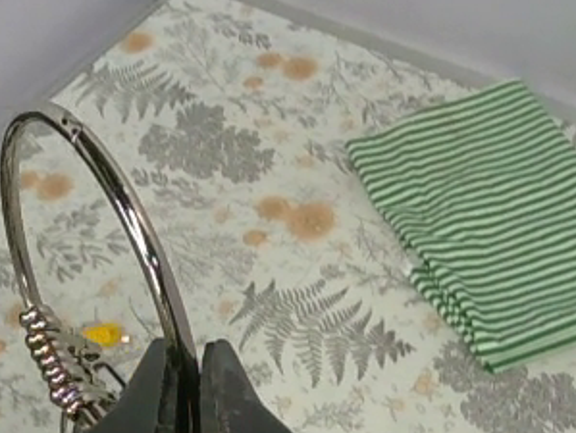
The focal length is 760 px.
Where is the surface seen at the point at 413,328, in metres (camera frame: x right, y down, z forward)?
(0.104, 0.094, 0.645)

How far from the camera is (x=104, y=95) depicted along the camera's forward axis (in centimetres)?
87.6

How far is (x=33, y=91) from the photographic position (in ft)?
3.027

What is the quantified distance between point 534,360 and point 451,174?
0.642 feet

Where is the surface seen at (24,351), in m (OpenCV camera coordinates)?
(-0.241, 0.123, 0.663)

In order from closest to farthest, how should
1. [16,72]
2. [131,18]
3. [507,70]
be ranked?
[507,70], [16,72], [131,18]

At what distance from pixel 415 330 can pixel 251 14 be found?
0.478m

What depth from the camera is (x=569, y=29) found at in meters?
0.745

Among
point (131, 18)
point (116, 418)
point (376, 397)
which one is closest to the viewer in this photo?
point (116, 418)

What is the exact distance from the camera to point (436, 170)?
73.4 cm

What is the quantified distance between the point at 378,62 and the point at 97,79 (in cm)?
32.8

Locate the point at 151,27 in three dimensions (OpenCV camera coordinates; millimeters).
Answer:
(-172, -237, 946)

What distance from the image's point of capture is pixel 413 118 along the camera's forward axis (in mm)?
769

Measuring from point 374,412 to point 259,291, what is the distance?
0.153 meters

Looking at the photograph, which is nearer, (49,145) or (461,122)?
(461,122)

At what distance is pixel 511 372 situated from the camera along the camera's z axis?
2.007 feet

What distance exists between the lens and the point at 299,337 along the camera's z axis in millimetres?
649

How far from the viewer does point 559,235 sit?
2.221ft

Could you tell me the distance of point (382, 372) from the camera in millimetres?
621

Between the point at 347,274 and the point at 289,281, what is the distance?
52 millimetres

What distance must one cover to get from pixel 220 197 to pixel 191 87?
0.175 meters

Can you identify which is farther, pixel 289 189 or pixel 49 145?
pixel 49 145

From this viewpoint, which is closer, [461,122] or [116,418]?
[116,418]
